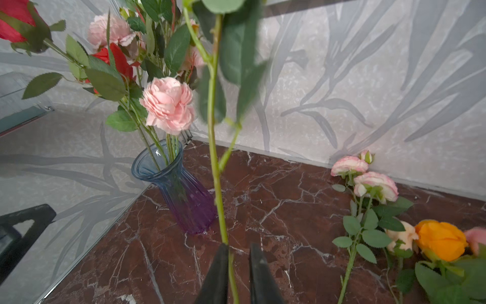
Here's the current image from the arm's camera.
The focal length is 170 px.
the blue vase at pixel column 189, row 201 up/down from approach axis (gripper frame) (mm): down 167
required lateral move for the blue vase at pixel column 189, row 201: left
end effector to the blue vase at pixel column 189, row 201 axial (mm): 229
